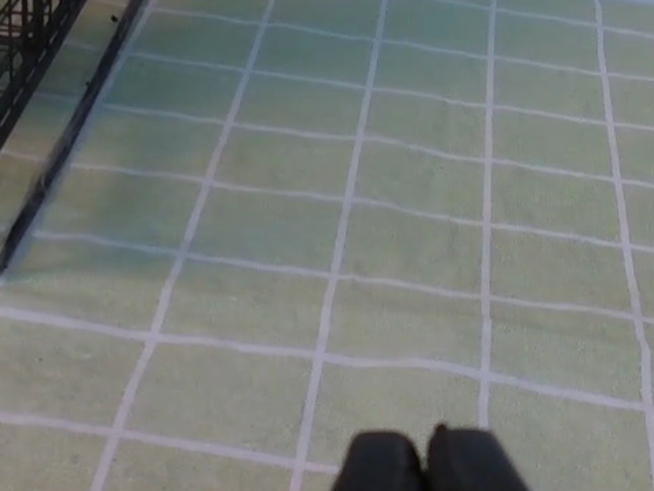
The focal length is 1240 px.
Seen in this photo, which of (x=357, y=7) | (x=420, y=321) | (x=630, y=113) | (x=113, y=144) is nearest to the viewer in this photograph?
(x=420, y=321)

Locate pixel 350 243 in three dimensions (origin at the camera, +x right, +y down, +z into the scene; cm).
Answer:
(0.8, -0.1, 41.3)

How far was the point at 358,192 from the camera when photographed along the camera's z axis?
0.437m

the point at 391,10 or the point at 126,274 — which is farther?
the point at 391,10

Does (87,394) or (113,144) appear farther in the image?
(113,144)

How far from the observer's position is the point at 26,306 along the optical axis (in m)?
0.376

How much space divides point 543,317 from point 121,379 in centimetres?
13.2

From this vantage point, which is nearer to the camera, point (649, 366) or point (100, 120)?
point (649, 366)

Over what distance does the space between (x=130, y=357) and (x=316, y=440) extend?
6.1cm

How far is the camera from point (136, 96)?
0.476 meters

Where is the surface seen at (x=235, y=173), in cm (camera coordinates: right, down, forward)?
(-3.2, -2.6, 44.0)

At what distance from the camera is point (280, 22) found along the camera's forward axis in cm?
53.4

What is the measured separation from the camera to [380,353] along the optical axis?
37.1 centimetres

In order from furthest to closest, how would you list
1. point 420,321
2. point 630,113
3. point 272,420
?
point 630,113 → point 420,321 → point 272,420

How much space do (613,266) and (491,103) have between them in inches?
4.23

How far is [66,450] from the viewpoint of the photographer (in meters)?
0.331

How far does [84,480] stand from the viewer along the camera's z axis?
323 mm

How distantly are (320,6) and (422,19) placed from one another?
0.152ft

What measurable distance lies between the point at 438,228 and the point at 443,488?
1.069 ft

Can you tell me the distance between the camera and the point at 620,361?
0.378 meters

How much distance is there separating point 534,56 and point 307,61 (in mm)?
100

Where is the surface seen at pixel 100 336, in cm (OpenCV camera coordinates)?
(-6.6, 2.6, 36.6)

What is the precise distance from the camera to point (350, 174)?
0.446 meters
